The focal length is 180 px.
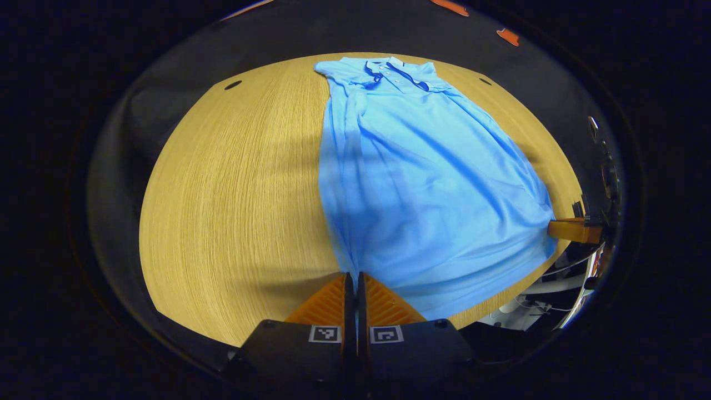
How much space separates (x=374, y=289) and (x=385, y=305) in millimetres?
18

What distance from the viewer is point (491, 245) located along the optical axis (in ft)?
0.42

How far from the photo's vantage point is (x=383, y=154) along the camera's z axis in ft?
0.52

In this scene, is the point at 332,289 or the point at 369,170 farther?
the point at 369,170

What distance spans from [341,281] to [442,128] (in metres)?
0.21

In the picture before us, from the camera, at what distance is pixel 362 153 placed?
15.9 cm

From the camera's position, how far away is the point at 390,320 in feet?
0.25

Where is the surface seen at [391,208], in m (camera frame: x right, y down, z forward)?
(0.030, 0.004, 0.140)

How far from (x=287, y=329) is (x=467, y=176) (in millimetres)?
200

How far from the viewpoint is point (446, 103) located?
7.93 inches

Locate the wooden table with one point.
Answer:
(233, 188)

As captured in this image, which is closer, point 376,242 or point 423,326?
point 423,326

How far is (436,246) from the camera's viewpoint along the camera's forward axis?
0.416 feet

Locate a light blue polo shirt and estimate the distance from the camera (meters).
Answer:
(422, 172), 0.151 meters

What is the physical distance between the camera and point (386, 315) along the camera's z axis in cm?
8.1

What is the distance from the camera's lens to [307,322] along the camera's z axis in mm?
75

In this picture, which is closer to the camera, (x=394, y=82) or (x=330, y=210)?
(x=330, y=210)

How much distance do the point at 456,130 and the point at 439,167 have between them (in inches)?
3.20

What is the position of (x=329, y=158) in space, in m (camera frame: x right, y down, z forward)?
(-0.024, -0.048, 0.159)
